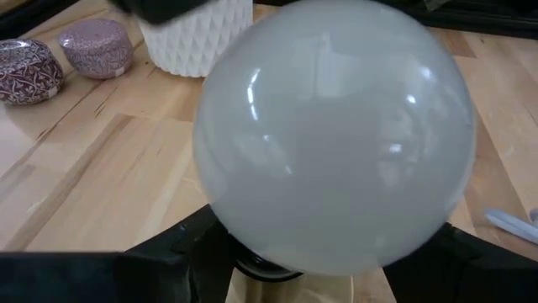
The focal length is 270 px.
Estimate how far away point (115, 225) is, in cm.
18.2
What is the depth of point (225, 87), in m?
0.060
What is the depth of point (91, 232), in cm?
17.8
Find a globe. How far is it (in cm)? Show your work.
Location: (334, 123)
Opposite edges: (193, 137), (474, 137)
Span in the image = 474 − 193 = 281 px
Real span ≈ 6.1 cm
Depth = focal length × real span ÷ span in the image = 270 × 6.1 ÷ 281 = 5.9 cm
